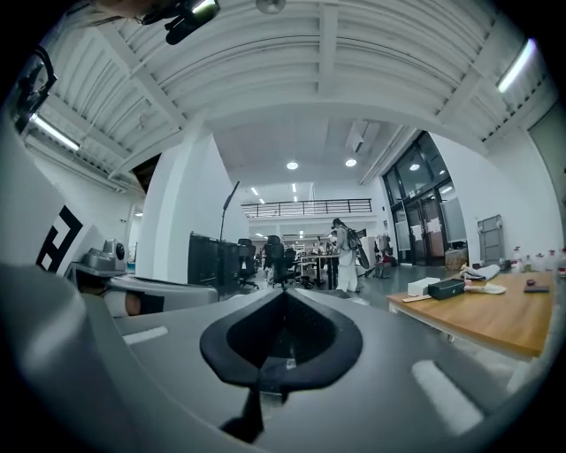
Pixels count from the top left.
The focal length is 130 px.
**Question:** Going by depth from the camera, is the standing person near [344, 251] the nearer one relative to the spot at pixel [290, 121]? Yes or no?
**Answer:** Yes

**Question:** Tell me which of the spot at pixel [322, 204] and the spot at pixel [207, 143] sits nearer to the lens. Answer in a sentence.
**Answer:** Depth-wise, of the spot at pixel [322, 204] and the spot at pixel [207, 143], the nearer is the spot at pixel [207, 143].

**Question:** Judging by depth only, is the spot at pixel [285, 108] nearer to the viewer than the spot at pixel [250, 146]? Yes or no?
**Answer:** Yes

